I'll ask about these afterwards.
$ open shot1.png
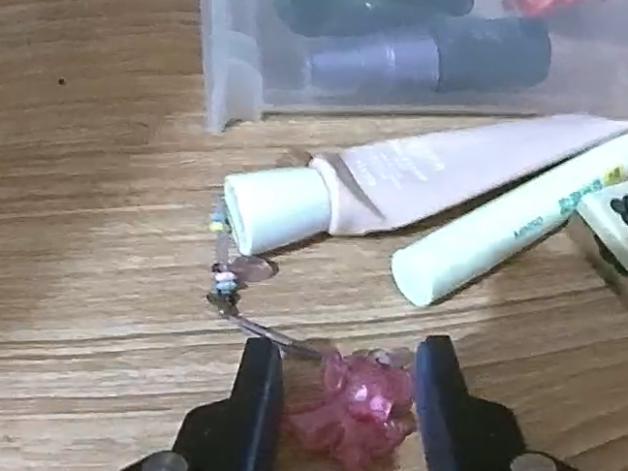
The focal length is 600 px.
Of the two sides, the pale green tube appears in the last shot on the right.
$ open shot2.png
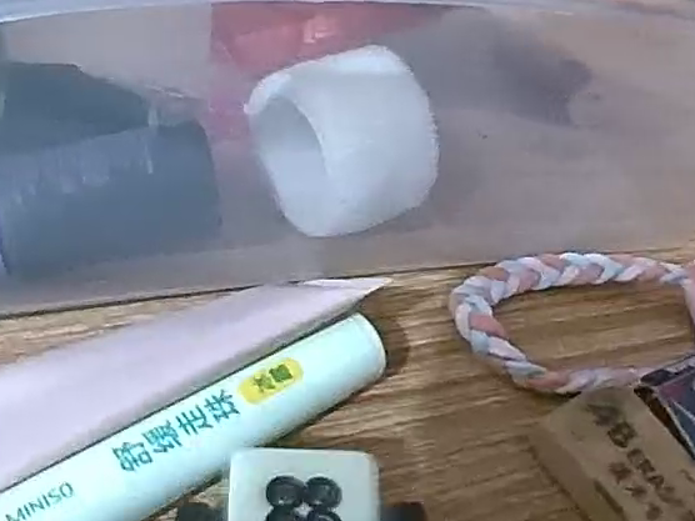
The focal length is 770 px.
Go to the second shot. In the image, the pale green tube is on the left.
